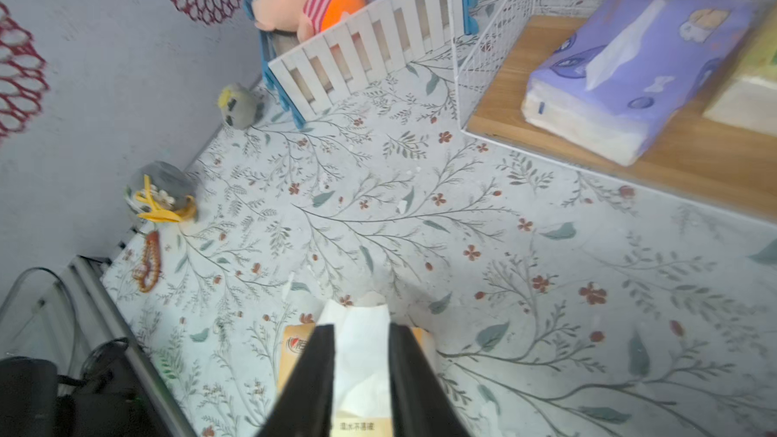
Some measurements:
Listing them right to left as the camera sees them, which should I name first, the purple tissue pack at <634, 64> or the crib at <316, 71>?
the purple tissue pack
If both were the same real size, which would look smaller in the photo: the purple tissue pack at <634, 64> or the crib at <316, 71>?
the crib
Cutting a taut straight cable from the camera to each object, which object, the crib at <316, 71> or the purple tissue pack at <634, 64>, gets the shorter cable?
the purple tissue pack
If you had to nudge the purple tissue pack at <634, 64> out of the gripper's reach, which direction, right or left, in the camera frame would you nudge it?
right
